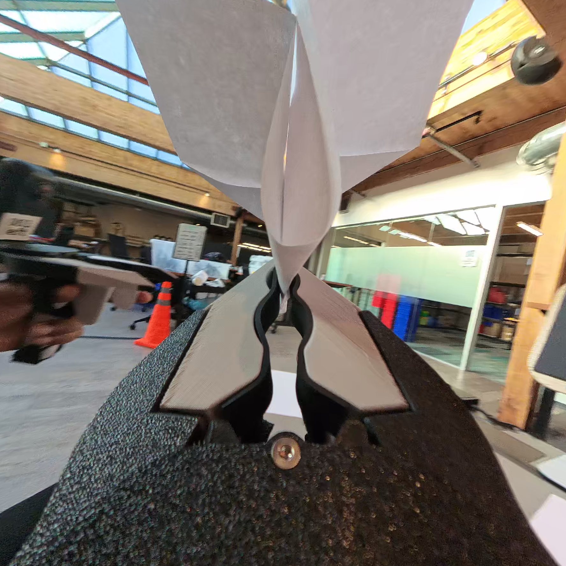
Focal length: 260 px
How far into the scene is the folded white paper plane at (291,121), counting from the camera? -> ~3.1 inches.
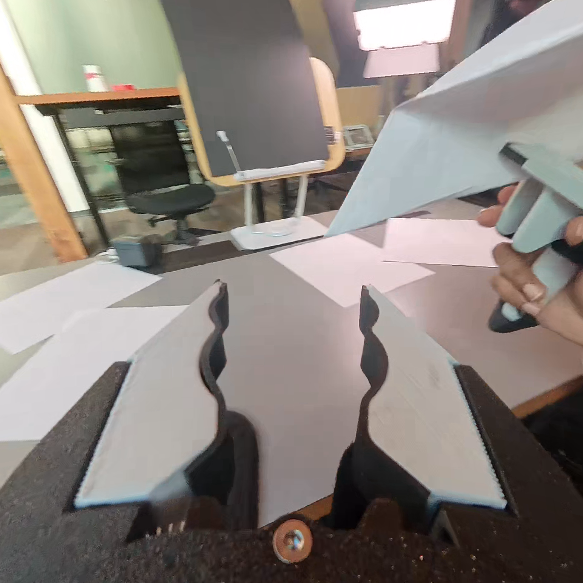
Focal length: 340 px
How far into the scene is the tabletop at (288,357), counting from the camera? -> ~18.4 inches.
